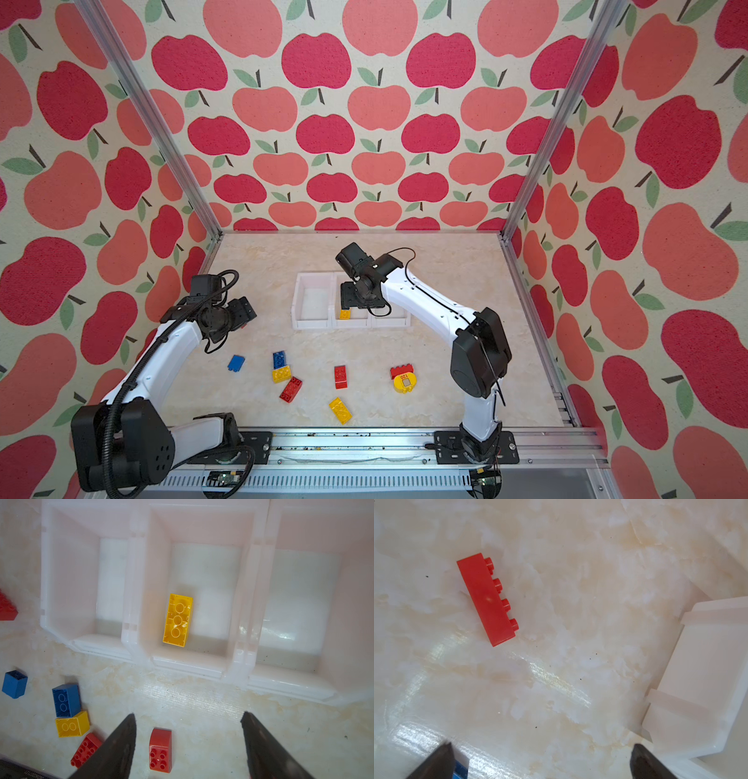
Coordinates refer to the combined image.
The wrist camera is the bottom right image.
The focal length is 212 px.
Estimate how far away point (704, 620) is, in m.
0.217
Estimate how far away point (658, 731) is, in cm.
20.6
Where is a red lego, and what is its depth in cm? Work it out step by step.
Pixel: (487, 599)
Opposite edges: (474, 604), (499, 594)
Size in pixels = √((499 − 474)² + (604 − 594)²) = 27 px
Real size ≈ 2.0 cm
Distance = focal length × real size / size in pixels = 212 × 2.0 / 27 = 15.7 cm
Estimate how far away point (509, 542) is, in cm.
19.3
